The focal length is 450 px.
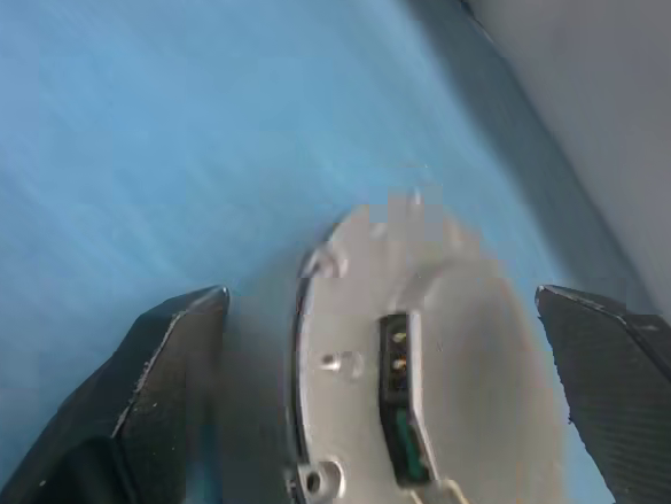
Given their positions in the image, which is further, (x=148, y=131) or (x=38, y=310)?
(x=148, y=131)

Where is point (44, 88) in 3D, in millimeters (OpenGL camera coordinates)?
(-74, 42, -114)

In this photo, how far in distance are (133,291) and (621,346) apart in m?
0.100

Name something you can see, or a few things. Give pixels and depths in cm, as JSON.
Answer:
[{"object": "motor housing", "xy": [423, 386], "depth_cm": 9.0}]

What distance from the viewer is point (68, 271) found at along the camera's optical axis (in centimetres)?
9.9

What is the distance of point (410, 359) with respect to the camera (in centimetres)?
8.9

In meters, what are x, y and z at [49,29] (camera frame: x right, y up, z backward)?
(-0.078, 0.061, -0.123)

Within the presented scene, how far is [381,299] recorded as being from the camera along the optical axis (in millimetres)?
95

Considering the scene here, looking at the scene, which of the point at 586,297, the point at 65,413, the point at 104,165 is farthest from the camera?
the point at 104,165

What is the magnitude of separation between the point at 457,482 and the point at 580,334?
0.037m

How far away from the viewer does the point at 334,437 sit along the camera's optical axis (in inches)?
2.97

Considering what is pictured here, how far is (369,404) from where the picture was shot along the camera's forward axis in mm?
83

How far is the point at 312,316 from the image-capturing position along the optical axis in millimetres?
83

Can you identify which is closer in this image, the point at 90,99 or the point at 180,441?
the point at 180,441

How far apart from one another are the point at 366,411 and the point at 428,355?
0.78 inches

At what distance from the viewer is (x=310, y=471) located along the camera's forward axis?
70 mm

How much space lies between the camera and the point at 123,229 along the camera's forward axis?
0.369 ft

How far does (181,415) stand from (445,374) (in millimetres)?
53
